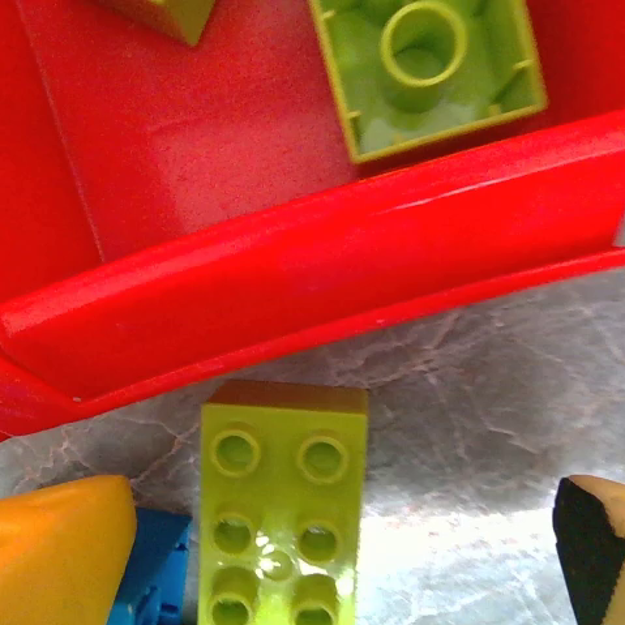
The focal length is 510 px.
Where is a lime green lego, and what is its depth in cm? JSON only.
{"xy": [283, 446], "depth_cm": 9.8}
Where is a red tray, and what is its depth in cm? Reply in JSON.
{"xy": [149, 221], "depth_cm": 11.0}
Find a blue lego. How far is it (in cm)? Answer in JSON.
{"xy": [149, 596], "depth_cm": 9.8}
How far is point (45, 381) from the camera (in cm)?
7.6
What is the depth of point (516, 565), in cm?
11.7
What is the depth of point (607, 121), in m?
0.062
